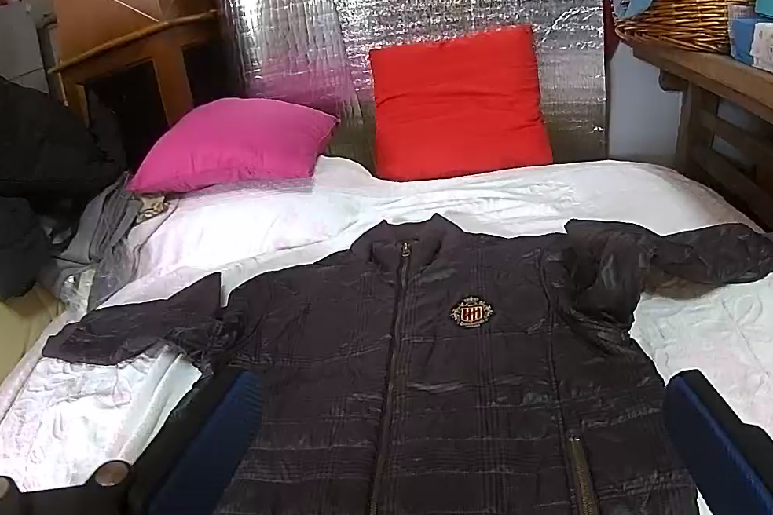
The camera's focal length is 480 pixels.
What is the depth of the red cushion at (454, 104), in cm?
111.0
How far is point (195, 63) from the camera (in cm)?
104.2
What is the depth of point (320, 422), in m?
0.423
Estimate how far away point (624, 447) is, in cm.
35.8
